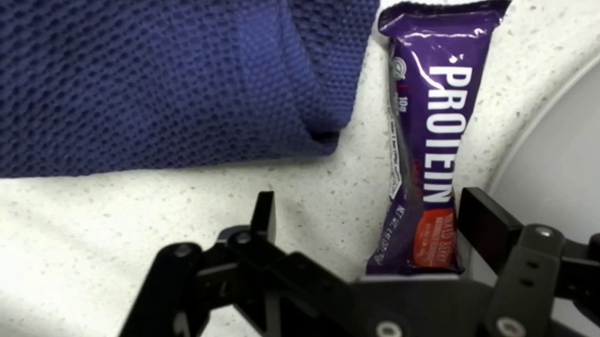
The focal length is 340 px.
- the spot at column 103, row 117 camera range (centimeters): 15.1
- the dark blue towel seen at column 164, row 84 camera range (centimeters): 14.3
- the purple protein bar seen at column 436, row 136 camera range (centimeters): 14.0
